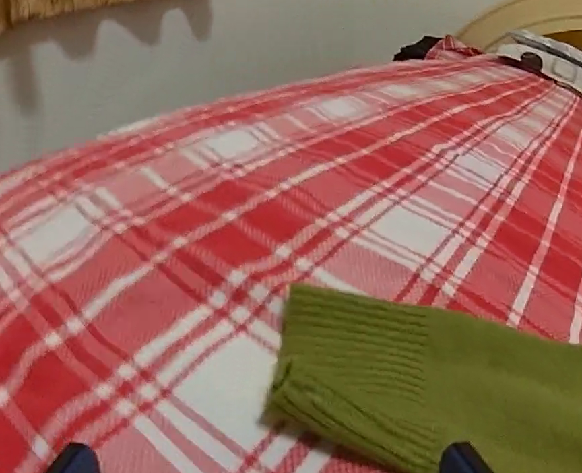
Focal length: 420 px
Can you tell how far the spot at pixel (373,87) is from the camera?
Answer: 19.4 inches
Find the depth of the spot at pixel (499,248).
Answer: 9.3 inches
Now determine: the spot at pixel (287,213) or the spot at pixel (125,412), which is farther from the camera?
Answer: the spot at pixel (287,213)
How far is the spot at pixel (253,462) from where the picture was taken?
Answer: 4.7 inches
